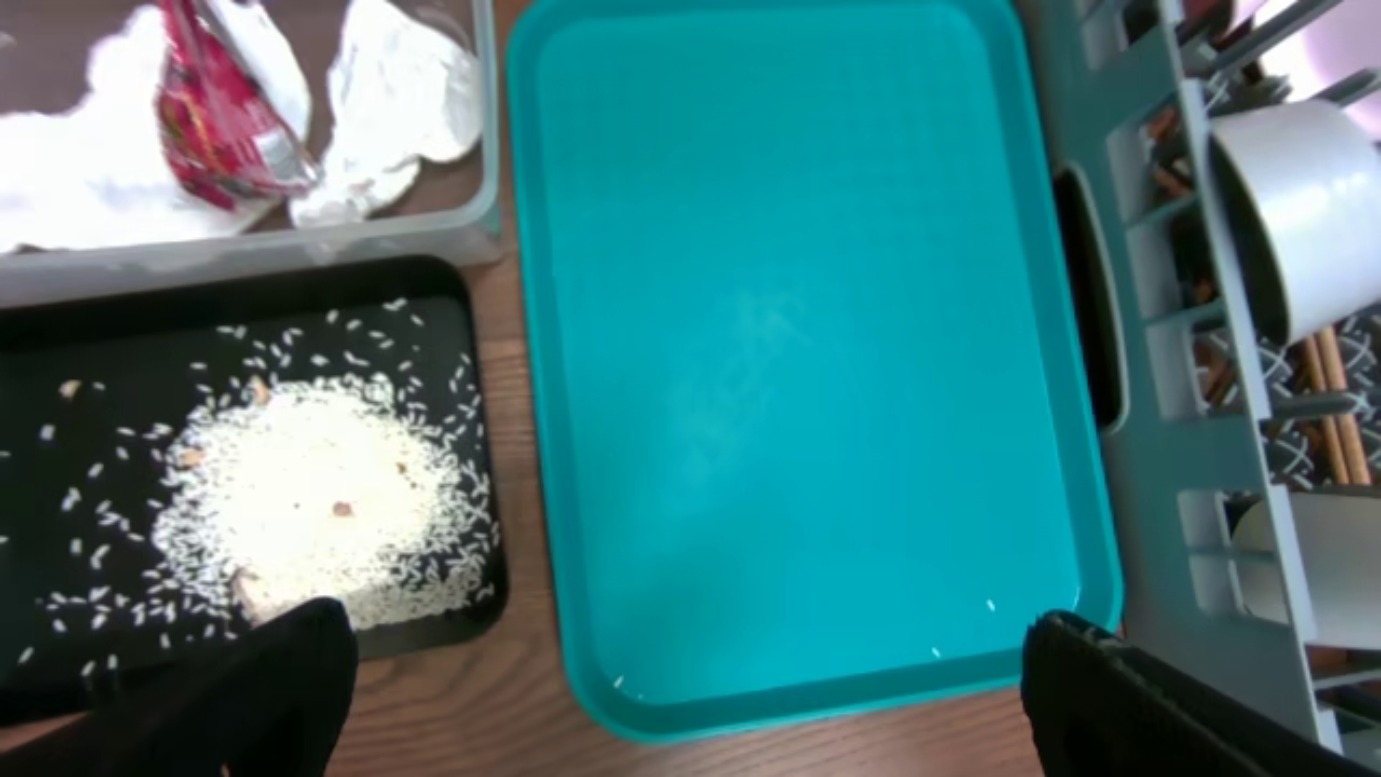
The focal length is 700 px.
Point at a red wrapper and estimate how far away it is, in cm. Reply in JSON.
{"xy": [219, 89], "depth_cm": 35.5}
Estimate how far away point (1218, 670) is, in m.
0.334
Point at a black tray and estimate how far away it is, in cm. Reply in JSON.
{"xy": [65, 367], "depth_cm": 35.7}
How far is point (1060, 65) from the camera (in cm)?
39.7
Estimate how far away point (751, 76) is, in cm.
41.1
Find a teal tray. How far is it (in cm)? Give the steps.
Position in the image: (799, 348)
Endpoints: (533, 378), (1071, 315)
Span in the image = sqrt((1071 - 533)^2 + (378 - 315)^2) = 542 px
Actual span ≈ 30.4 cm
Distance = focal length * actual span / span in the image = 700 * 30.4 / 542 = 39.3 cm
